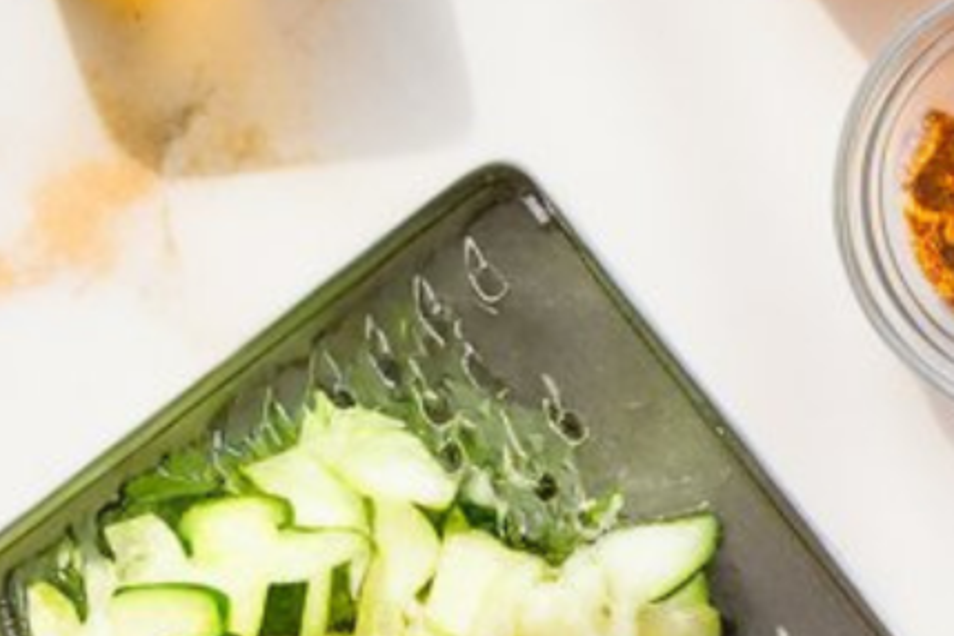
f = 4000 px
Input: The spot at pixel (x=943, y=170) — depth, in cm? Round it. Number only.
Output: 66
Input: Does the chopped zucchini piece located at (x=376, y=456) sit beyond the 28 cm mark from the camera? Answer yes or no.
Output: Yes
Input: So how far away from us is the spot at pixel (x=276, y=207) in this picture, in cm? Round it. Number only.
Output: 67
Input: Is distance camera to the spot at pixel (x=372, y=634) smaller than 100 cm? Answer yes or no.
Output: Yes
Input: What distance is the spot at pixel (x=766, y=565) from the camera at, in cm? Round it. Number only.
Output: 64
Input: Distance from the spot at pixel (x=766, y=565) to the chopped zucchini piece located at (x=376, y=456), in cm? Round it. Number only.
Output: 7
